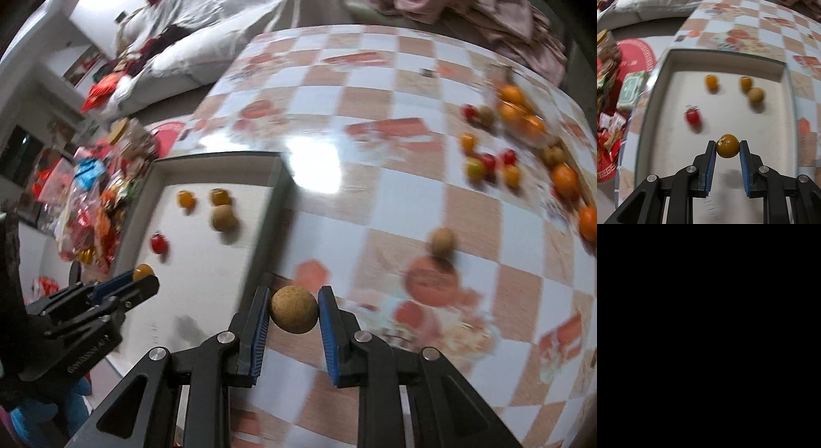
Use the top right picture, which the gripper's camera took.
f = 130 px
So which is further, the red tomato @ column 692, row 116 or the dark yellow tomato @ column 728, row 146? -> The red tomato.
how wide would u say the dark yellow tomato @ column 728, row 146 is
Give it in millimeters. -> 21mm.
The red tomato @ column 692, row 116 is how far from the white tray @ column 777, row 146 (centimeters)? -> 13.1cm.
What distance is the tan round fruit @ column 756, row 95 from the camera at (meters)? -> 0.184m.
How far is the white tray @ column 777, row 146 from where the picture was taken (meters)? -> 0.183m.
